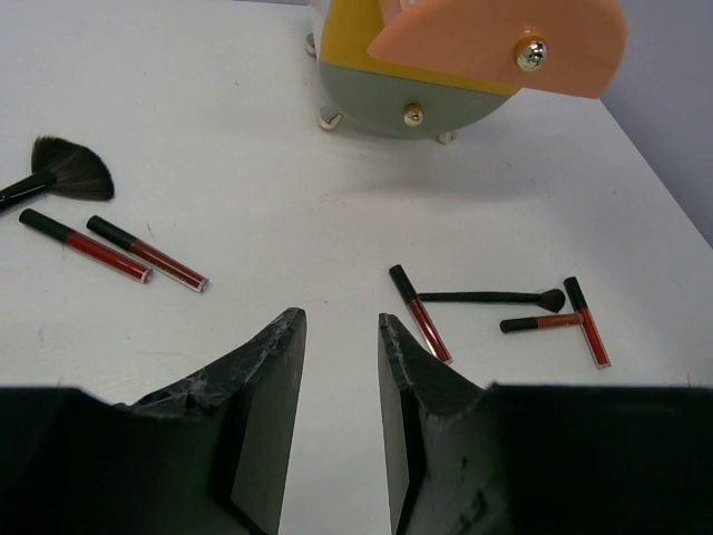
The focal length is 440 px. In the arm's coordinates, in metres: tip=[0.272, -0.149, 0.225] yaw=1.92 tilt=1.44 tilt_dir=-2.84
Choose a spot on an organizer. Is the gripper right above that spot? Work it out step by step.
Organizer: pixel (412, 100)
Spot straight below the gripper: (253, 436)
Error right in the image ~ 0.109 m
Error up in the image ~ 0.321 m
Image right, in the arm's axes = (cos(yaw), sin(yaw)) = (cos(1.92), sin(1.92)) = (-0.342, 0.940)
Image up, in the arm's axes = (-sin(yaw), cos(yaw)) = (-0.940, -0.342)
Move = error right * image right + error up * image up = 0.109 * (-0.342, 0.940) + 0.321 * (-0.940, -0.342) = (-0.339, -0.007) m
Goal = tip + move = (0.272, -0.149) + (-0.339, -0.007) = (-0.067, -0.156) m
Distance to move = sqrt((-0.339)**2 + (-0.007)**2) = 0.339 m
Lined up (within 0.02 m)? 0.339 >= 0.02, so no
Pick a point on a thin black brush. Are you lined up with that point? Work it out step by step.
Thin black brush: pixel (490, 298)
Spot straight below the gripper: (253, 436)
Error right in the image ~ 0.219 m
Error up in the image ~ 0.147 m
Image right, in the arm's axes = (cos(yaw), sin(yaw)) = (cos(1.92), sin(1.92)) = (-0.342, 0.940)
Image up, in the arm's axes = (-sin(yaw), cos(yaw)) = (-0.940, -0.342)
Move = error right * image right + error up * image up = 0.219 * (-0.342, 0.940) + 0.147 * (-0.940, -0.342) = (-0.213, 0.156) m
Goal = tip + move = (0.272, -0.149) + (-0.213, 0.156) = (0.059, 0.007) m
Distance to move = sqrt((-0.213)**2 + 0.156**2) = 0.264 m
Lined up (within 0.02 m)? 0.264 >= 0.02, so no
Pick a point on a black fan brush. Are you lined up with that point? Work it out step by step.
Black fan brush: pixel (67, 169)
Spot straight below the gripper: (253, 436)
Error right in the image ~ -0.181 m
Error up in the image ~ 0.196 m
Image right, in the arm's axes = (cos(yaw), sin(yaw)) = (cos(1.92), sin(1.92)) = (-0.342, 0.940)
Image up, in the arm's axes = (-sin(yaw), cos(yaw)) = (-0.940, -0.342)
Move = error right * image right + error up * image up = -0.181 * (-0.342, 0.940) + 0.196 * (-0.940, -0.342) = (-0.122, -0.237) m
Goal = tip + move = (0.272, -0.149) + (-0.122, -0.237) = (0.150, -0.386) m
Distance to move = sqrt((-0.122)**2 + (-0.237)**2) = 0.267 m
Lined up (within 0.02 m)? 0.267 >= 0.02, so no
